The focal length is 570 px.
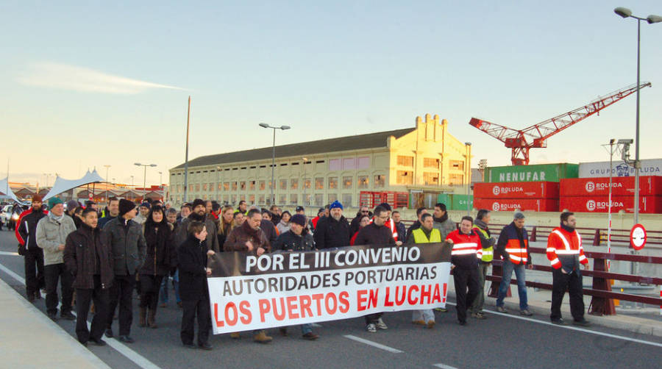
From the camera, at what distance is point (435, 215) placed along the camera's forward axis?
36.4 feet

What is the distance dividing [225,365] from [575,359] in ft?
14.2

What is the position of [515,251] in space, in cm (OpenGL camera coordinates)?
(334, -121, -1030)

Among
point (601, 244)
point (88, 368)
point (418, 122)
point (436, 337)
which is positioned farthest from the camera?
point (418, 122)

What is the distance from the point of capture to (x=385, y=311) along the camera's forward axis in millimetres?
9102

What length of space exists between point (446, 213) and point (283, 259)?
182 inches

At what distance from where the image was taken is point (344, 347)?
7645mm

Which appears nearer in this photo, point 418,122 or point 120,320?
point 120,320

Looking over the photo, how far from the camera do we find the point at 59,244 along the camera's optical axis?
9109mm

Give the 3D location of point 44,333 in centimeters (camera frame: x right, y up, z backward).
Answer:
(-377, -196, -752)

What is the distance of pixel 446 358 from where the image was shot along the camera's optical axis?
23.4 ft

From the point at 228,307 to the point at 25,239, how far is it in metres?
5.42

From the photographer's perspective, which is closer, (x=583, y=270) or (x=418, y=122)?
(x=583, y=270)

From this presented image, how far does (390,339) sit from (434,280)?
1.78 m

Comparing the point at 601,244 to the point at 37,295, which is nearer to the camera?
the point at 37,295

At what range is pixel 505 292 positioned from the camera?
10539 mm

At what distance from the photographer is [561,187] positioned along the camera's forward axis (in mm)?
46219

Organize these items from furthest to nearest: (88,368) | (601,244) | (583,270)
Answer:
(601,244), (583,270), (88,368)

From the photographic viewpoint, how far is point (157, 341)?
7859 millimetres

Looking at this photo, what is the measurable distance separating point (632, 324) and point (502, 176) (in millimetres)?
45105

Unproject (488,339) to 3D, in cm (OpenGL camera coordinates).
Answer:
(228, -225, -831)

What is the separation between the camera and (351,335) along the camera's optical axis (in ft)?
27.7

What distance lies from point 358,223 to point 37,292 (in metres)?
6.72
